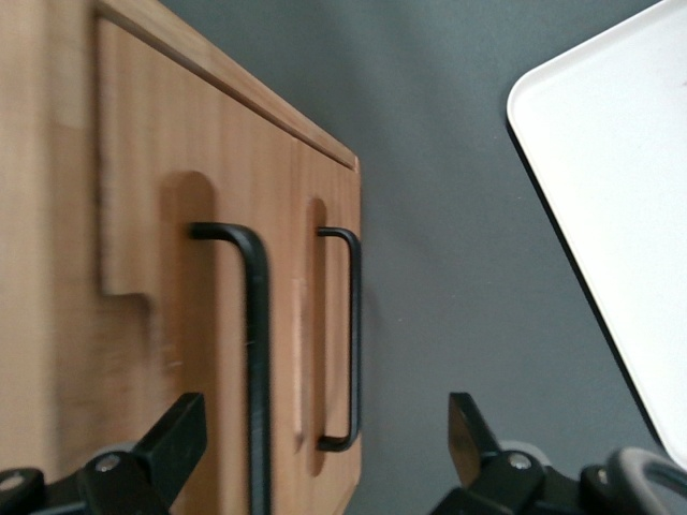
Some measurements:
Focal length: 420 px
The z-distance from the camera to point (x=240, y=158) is 202mm.
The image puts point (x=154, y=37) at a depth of 145mm.
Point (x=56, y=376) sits 116mm from the camera.
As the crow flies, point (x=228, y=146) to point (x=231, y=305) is 73mm.
